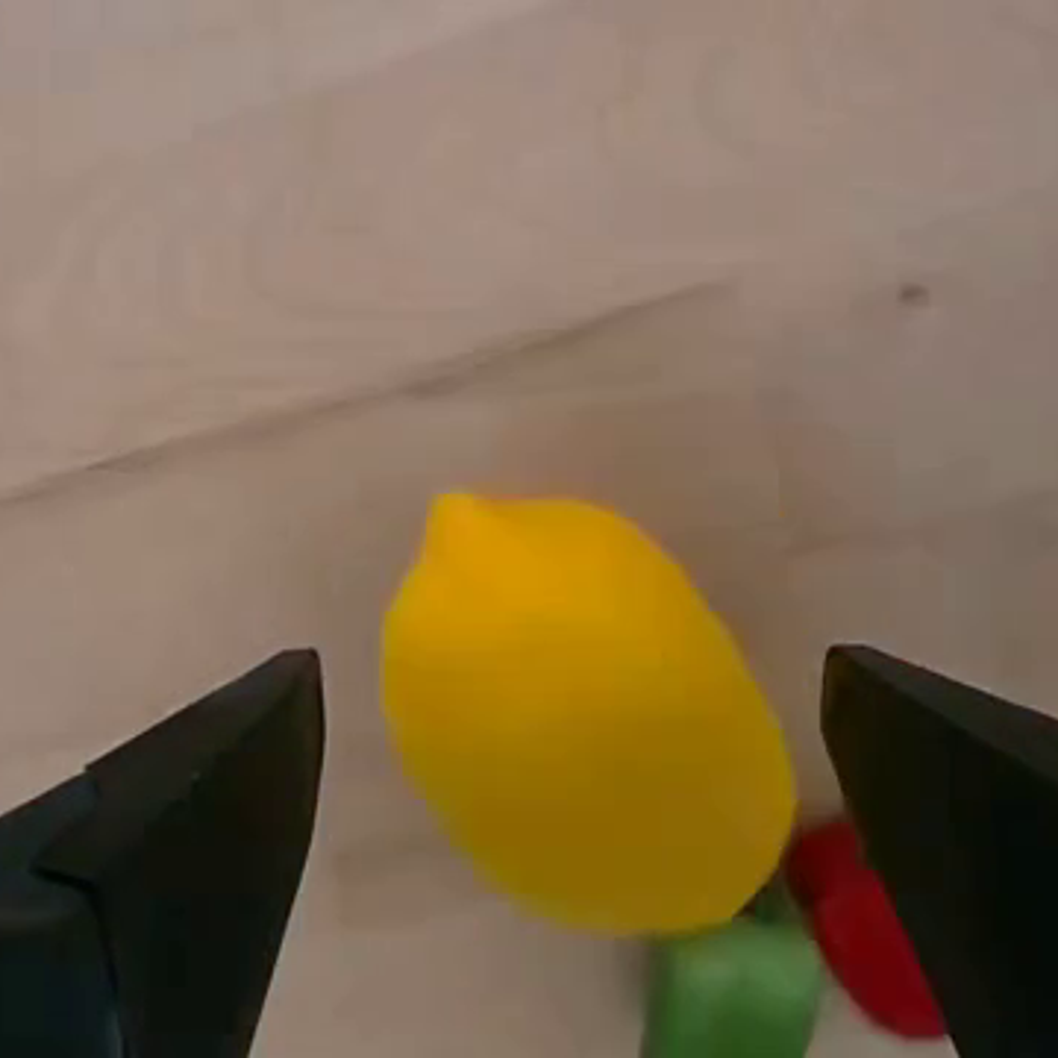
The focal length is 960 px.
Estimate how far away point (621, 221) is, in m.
0.15
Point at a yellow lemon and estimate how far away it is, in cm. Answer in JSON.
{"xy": [574, 706], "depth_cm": 11.8}
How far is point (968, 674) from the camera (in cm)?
15.9
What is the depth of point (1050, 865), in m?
0.07
